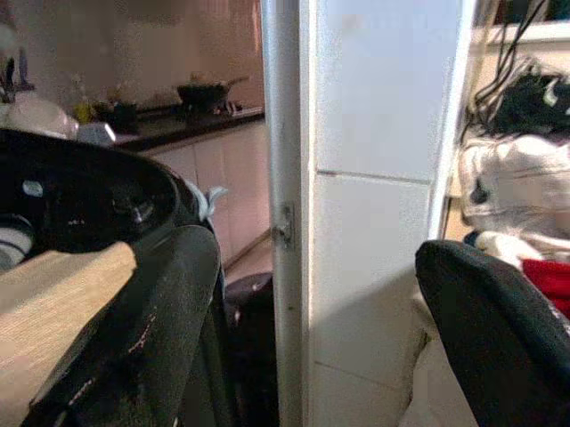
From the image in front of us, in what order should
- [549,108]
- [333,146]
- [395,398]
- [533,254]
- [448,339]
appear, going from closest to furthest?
[448,339]
[533,254]
[333,146]
[395,398]
[549,108]

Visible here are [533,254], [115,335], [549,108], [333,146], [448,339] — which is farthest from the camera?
[549,108]

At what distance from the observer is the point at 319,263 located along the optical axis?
441 millimetres

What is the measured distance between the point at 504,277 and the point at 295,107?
322mm

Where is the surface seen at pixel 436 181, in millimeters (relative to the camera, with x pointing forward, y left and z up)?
(352, -147, 35)

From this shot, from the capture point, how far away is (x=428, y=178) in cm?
35.0

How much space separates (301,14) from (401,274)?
28.4 centimetres

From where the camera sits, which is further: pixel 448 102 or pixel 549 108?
pixel 549 108

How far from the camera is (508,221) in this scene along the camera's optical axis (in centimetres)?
34.9

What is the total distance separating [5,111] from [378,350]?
1038 mm

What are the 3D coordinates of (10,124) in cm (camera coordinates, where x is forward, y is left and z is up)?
(89.7, 69.8, 23.3)

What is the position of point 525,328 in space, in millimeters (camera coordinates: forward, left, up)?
(61, -40, -19)

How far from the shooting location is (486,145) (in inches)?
13.90

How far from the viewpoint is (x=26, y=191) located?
1.387 ft

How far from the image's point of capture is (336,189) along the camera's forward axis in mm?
393

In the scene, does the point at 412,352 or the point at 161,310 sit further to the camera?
the point at 412,352

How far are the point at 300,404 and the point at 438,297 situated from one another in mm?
544

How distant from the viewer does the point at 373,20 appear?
311 mm

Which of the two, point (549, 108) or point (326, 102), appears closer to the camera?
point (326, 102)

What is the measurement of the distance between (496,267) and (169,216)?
303 millimetres

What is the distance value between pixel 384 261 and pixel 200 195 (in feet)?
0.71

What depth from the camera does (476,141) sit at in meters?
0.36

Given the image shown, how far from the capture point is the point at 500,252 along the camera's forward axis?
27.8 cm
